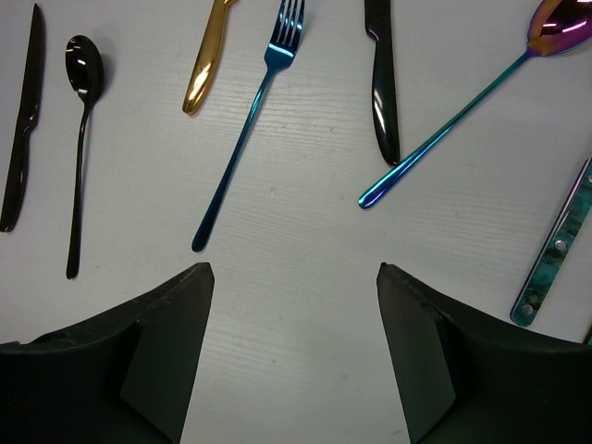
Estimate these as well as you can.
* **depth reading for the gold knife at pixel column 208, row 60:** 29.5 cm.
* **the blue fork at pixel column 242, row 139 depth (from camera):** 28.6 cm.
* **greater camera distance (the green marbled handle at pixel column 555, row 251, the black spoon at pixel column 81, row 139):** The black spoon.
* **the spot at column 413, row 203/the black knife at pixel column 20, row 139 closer to camera:** The spot at column 413, row 203.
* **the iridescent spoon at pixel column 462, row 111 distance from lens:** 25.0 cm.
* **farther one between the spot at column 162, row 393 and the spot at column 192, row 277:** The spot at column 192, row 277.
* **d(the blue fork at pixel column 242, row 139, the black spoon at pixel column 81, row 139):** 15.1 cm.
